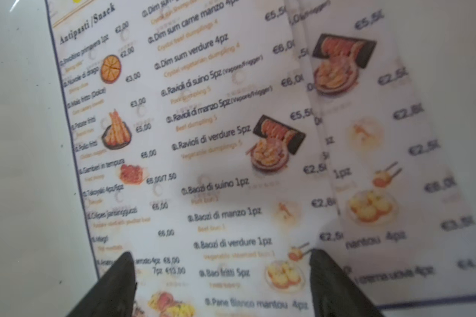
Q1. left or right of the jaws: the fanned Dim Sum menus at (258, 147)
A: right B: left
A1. A

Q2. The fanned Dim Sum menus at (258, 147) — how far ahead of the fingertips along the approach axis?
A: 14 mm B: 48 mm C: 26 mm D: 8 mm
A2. C

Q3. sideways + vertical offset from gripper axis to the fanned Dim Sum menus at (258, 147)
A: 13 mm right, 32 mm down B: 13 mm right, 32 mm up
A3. B

